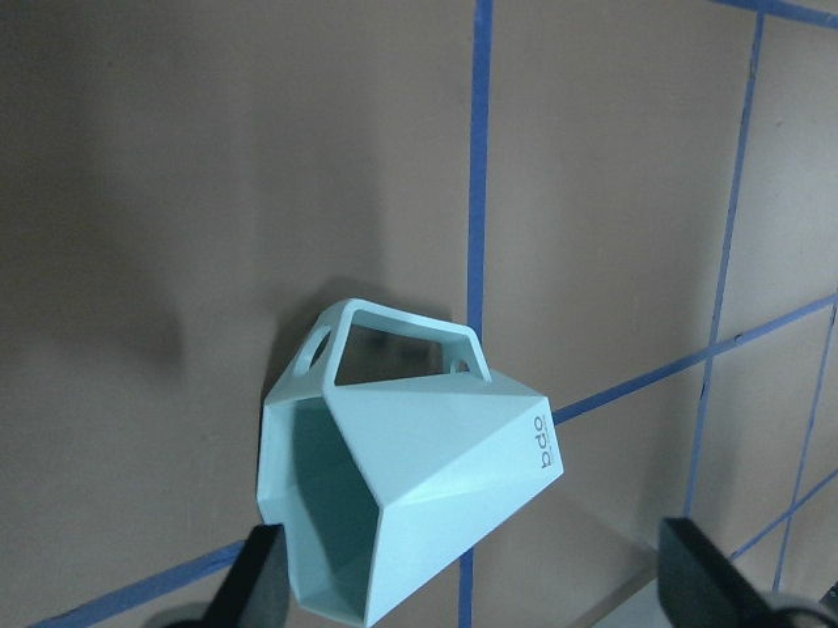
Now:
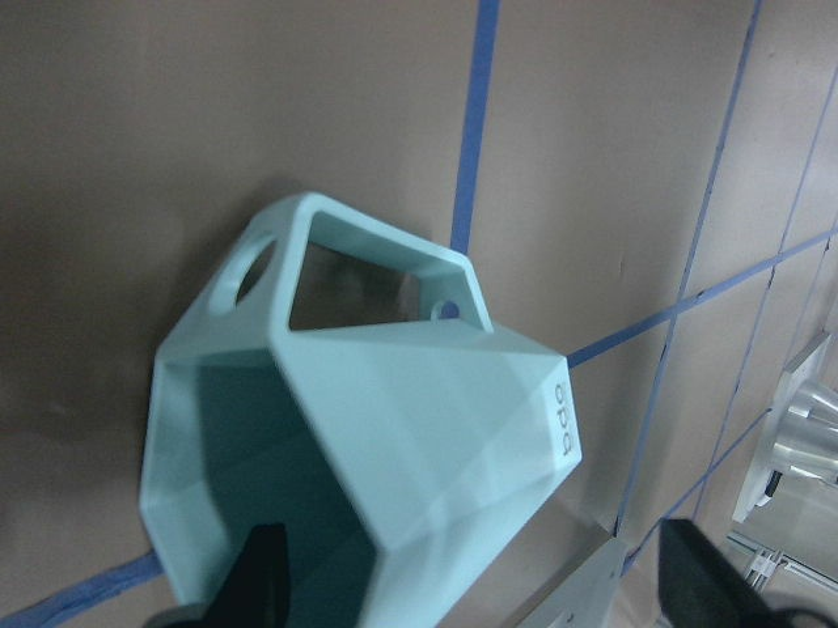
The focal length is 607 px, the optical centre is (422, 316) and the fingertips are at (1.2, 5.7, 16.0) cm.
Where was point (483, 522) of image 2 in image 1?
[464, 504]
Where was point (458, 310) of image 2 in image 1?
[468, 366]
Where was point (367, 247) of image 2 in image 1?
[397, 328]
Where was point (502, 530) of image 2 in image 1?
[485, 514]
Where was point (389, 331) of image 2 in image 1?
[404, 384]
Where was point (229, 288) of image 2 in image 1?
[306, 359]
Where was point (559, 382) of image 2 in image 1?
[538, 415]
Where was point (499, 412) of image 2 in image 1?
[479, 434]
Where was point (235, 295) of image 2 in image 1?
[309, 363]
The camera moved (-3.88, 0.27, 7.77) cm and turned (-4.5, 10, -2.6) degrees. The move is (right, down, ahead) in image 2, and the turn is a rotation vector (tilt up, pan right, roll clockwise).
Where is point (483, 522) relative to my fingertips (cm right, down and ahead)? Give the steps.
Match in image 1: (464, 504)
Lens distortion: small
Corrected for the turn = (464, 504) rotated by (4.5, -10, 2.6) degrees = (351, 453)
Disparity in x = 351 - 483 = -132 px
Pixels from centre = 351 - 422 = -71 px
Depth = (focal length × move right - pixels from centre × move ahead) / disparity = (607 × (-3.88) - (-71) × 7.77) / (-132) = (-2355.16 - (-551.67)) / (-132) = -1803.49 / (-132) = 13.7 cm
Right of the camera = (x - centre x) × depth / focal length = (483 - 422) × 13.7 / 607 = 1.4 cm
Down from the camera = (y - centre y) × depth / focal length = (522 - 316) × 13.7 / 607 = 4.6 cm
Offset = (right, down, depth) - fingertips = (1.4, 4.6, 13.7) - (1.2, 5.7, 16.0) = (0.2, -1.1, -2.3) cm
Between the fingers? maybe
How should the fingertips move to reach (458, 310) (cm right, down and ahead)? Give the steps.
Match in image 1: (468, 366)
Lens distortion: small
Corrected for the turn = (468, 366) rotated by (4.5, -10, 2.6) degrees = (361, 318)
Disparity in x = 361 - 458 = -97 px
Pixels from centre = 361 - 422 = -61 px
Depth = (focal length × move right - pixels from centre × move ahead) / disparity = (607 × (-3.88) - (-61) × 7.77) / (-97) = (-2355.16 - (-473.97)) / (-97) = -1881.19 / (-97) = 19.4 cm
Right of the camera = (x - centre x) × depth / focal length = (458 - 422) × 19.4 / 607 = 1.2 cm
Down from the camera = (y - centre y) × depth / focal length = (310 - 316) × 19.4 / 607 = -0.2 cm
Offset = (right, down, depth) - fingertips = (1.2, -0.2, 19.4) - (1.2, 5.7, 16.0) = (0.0, -5.9, 3.4) cm
Between the fingers? no
